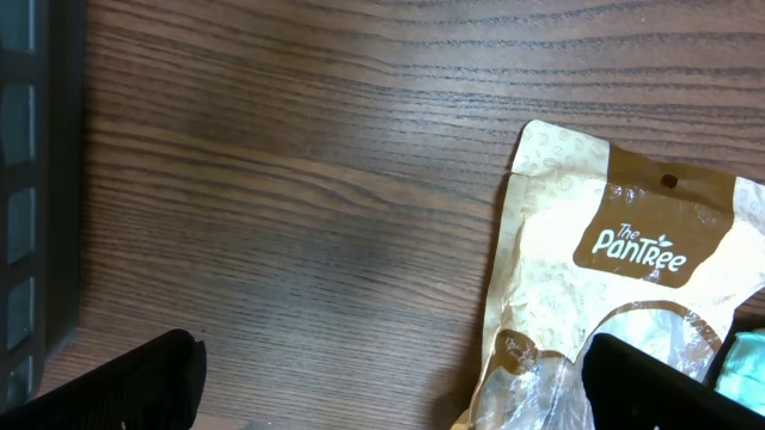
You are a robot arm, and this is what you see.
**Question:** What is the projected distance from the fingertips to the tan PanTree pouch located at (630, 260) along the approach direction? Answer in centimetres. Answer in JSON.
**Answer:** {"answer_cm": 9.6}

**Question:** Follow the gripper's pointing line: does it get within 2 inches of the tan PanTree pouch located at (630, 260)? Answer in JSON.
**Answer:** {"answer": false}

